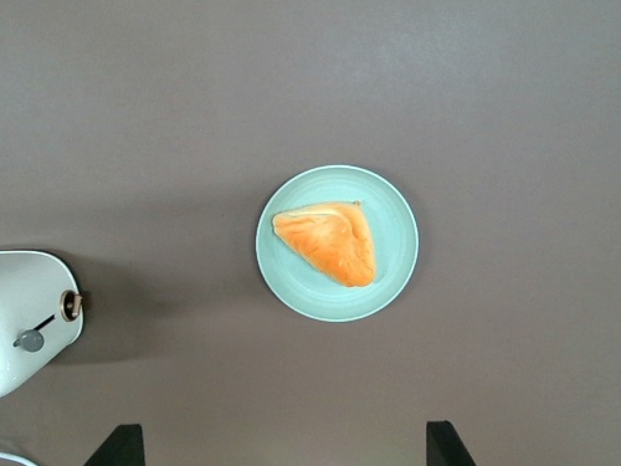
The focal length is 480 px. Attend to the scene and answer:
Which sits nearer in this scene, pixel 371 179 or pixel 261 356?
pixel 371 179

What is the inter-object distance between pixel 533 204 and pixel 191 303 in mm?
457

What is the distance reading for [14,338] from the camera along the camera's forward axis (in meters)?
0.495

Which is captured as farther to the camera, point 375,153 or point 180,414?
point 180,414

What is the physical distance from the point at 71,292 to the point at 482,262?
0.523m

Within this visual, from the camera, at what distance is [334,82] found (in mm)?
567

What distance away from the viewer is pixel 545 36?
549mm

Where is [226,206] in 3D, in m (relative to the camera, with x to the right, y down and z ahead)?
(-0.105, -0.032, 0.604)

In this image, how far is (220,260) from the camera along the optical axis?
620 mm

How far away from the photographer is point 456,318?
63.1 cm

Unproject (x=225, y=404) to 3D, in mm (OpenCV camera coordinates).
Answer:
(-121, 243, 669)

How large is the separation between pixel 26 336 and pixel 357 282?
0.369 metres

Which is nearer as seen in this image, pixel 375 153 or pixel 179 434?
pixel 375 153

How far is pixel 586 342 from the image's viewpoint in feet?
2.082

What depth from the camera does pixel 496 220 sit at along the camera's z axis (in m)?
0.599

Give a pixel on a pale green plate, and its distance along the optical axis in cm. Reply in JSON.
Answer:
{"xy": [395, 278], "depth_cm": 60.6}

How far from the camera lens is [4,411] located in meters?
0.682

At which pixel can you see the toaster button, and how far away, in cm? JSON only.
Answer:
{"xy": [31, 341], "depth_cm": 49.3}

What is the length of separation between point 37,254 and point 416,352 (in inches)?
19.96
